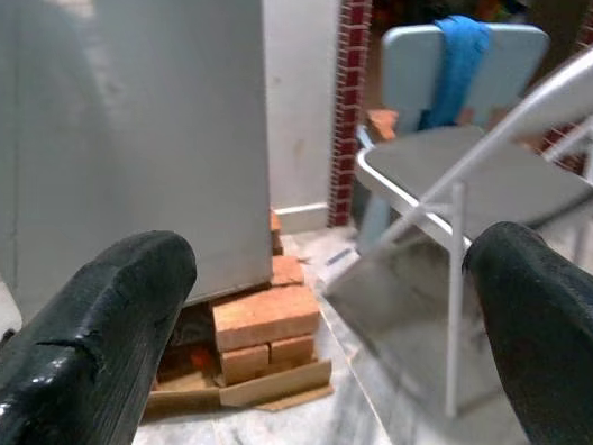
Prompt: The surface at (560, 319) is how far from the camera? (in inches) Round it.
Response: About 3 in.

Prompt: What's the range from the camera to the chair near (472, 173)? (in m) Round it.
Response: About 0.67 m.

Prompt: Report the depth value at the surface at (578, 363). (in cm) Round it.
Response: About 7 cm.

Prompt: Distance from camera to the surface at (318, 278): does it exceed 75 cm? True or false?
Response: True.

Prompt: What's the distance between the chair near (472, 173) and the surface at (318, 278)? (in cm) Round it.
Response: About 62 cm.

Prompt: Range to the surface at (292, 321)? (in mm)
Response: About 870 mm.

